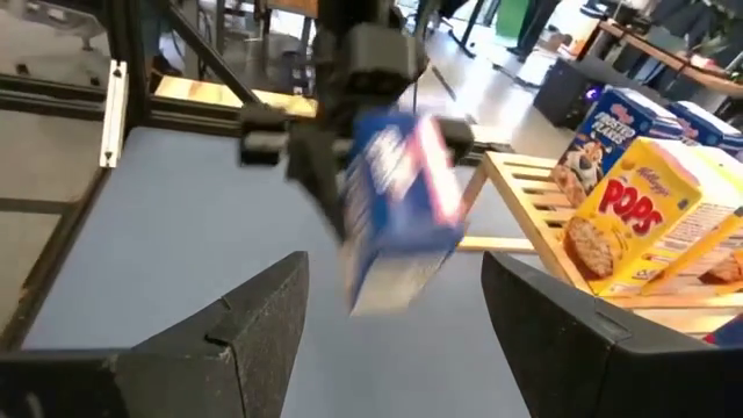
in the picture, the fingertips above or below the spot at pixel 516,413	above
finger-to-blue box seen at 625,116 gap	38 cm
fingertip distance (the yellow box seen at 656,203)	27 cm
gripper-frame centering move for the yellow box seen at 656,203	20 cm right, 4 cm down
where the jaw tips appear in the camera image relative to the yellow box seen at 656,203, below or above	below
